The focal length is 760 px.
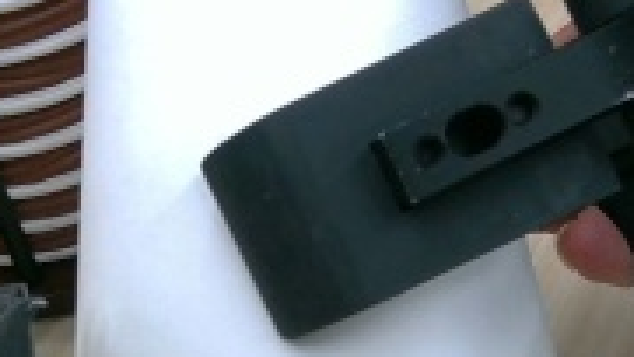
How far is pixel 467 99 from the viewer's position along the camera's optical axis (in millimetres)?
68

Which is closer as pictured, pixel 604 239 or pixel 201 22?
pixel 201 22

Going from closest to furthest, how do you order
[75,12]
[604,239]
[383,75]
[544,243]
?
[383,75], [604,239], [75,12], [544,243]

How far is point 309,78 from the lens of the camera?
3.84 inches

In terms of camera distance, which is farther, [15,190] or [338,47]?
[15,190]

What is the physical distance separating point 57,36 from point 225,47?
110mm

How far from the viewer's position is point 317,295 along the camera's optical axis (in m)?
0.068

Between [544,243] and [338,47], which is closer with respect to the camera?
[338,47]

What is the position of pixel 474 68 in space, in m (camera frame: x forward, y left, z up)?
(0.071, -0.014, 0.010)

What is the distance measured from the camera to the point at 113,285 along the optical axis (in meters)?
0.097

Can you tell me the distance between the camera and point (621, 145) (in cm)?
7.2

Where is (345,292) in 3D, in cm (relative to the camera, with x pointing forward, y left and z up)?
(6.7, -0.2, -1.0)

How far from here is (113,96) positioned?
0.341 feet

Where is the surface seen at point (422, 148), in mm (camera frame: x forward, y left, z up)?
(69, -9, 2)

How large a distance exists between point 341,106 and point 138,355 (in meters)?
0.042

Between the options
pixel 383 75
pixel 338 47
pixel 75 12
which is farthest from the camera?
pixel 75 12

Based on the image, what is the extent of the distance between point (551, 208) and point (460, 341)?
0.025 metres

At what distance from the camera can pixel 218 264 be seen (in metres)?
0.091

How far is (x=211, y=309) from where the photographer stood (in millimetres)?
90

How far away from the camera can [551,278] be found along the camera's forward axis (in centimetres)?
25.2

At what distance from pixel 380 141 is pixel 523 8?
1.9 cm
